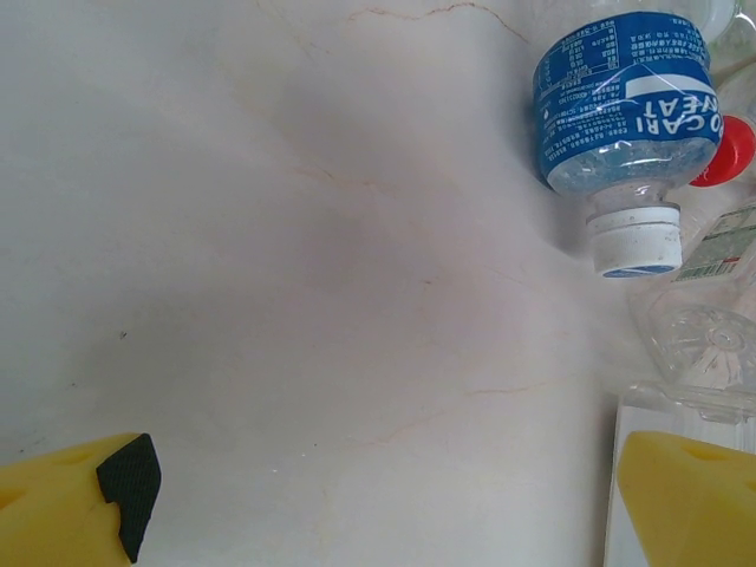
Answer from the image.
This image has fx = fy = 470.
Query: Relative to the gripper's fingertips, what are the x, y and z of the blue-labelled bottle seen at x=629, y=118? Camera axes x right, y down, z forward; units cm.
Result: (8.8, -9.3, 7.0)
